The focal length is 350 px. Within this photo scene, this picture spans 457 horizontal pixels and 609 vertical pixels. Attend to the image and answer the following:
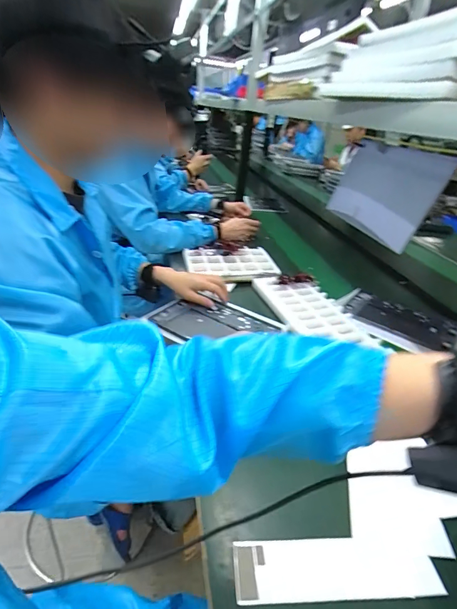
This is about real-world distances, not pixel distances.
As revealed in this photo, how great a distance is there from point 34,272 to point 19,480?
0.334 metres

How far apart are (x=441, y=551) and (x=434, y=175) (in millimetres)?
980

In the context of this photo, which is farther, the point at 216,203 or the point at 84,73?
the point at 216,203

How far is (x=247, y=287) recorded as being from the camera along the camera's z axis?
37.47 inches

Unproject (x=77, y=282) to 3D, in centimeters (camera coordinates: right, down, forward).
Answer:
(-23.0, -3.3, 53.4)

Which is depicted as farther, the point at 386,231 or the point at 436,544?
the point at 386,231

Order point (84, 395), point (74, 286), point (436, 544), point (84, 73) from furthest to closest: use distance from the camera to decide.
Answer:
point (84, 73) → point (74, 286) → point (436, 544) → point (84, 395)

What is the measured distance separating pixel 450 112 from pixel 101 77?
58.2 centimetres

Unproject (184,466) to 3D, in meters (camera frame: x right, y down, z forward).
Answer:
(-0.030, 0.110, 0.239)

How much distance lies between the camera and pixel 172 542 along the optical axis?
1019mm

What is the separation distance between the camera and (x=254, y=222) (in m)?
1.255

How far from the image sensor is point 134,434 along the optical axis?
0.228 meters

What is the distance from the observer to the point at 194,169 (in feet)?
5.595

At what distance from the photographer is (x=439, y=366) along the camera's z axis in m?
0.239

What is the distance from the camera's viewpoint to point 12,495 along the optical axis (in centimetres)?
19.8

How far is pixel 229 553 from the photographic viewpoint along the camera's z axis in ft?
1.265

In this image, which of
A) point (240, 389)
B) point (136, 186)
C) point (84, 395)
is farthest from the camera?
point (136, 186)

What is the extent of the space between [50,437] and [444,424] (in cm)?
25.3

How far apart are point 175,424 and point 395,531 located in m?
0.344

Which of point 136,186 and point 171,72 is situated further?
point 136,186

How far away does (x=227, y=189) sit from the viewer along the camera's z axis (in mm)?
1959

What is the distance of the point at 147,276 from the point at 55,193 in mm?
344

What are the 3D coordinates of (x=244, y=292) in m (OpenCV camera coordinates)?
(0.043, -0.033, 0.946)
